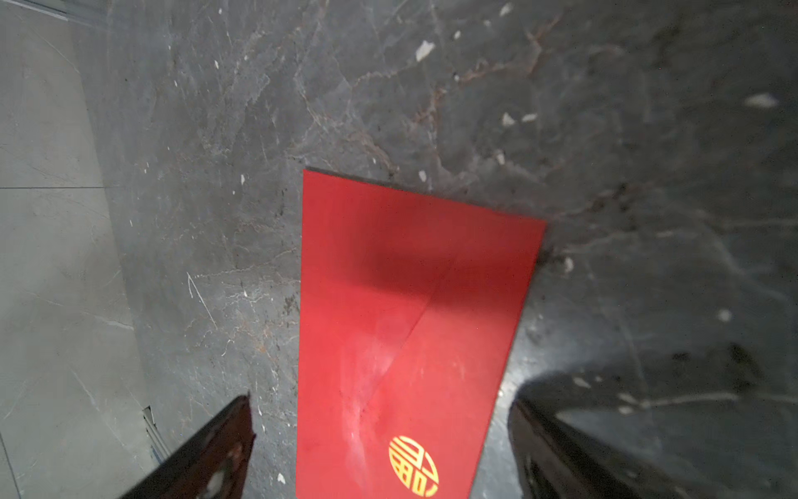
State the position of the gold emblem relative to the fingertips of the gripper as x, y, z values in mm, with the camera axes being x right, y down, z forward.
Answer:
(16, 43, 33)
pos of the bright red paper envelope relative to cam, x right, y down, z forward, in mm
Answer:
(14, 7, 110)
